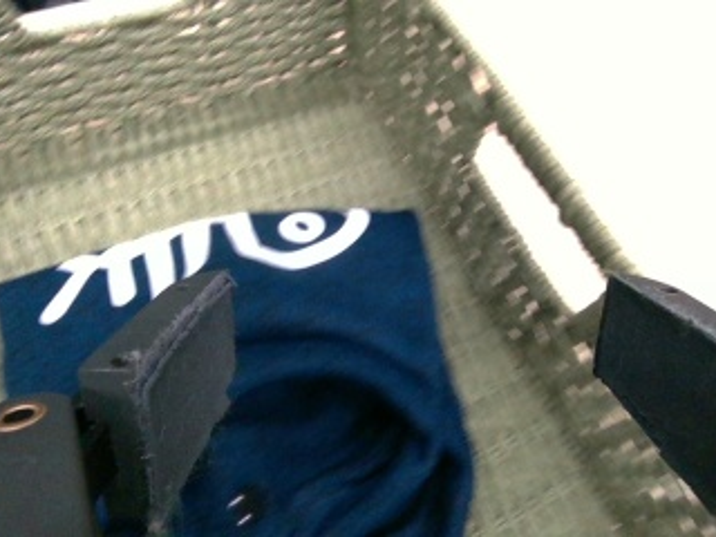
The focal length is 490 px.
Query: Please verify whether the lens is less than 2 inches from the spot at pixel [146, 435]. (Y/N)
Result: N
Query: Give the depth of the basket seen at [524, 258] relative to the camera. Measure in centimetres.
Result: approx. 23.0 centimetres
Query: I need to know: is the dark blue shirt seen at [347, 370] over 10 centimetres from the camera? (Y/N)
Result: Y
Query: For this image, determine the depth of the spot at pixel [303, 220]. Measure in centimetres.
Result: approx. 27.4 centimetres
